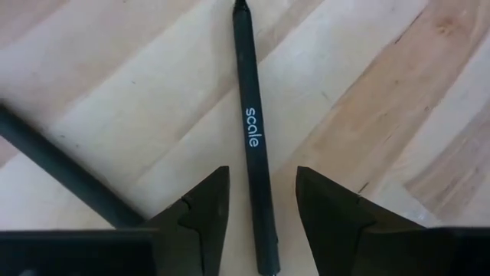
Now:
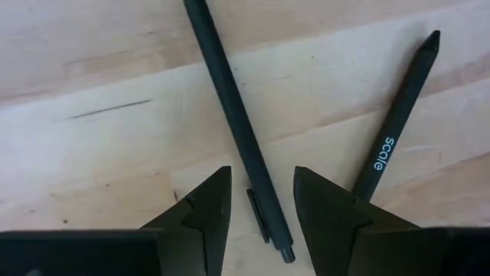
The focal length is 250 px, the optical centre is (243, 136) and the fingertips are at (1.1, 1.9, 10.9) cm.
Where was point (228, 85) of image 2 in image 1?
[55, 158]
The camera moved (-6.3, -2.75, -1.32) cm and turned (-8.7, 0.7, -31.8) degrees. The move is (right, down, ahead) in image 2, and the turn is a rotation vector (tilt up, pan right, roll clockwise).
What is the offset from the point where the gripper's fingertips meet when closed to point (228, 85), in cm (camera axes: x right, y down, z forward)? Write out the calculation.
Same point in image 1: (55, 158)
Lens distortion: small
Corrected for the turn = (55, 158) rotated by (8.7, -0.7, 31.8) degrees = (72, 15)
Disparity in x = 72 - 228 = -156 px
Pixels from centre = 72 - 243 = -171 px
Depth = (focal length × move right - pixels from centre × move ahead) / disparity = (250 × (-6.3) - (-171) × (-1.32)) / (-156) = (-1575 - 225.72) / (-156) = -1800.72 / (-156) = 11.5 cm
Right of the camera = (x - centre x) × depth / focal length = (228 - 243) × 11.5 / 250 = -0.7 cm
Down from the camera = (y - centre y) × depth / focal length = (85 - 136) × 11.5 / 250 = -2.3 cm
From the fingertips = (right, down, depth) - fingertips = (-0.7, -2.3, 11.5) - (1.1, 1.9, 10.9) = (-1.8, -4.2, 0.6) cm
Between the fingers? no
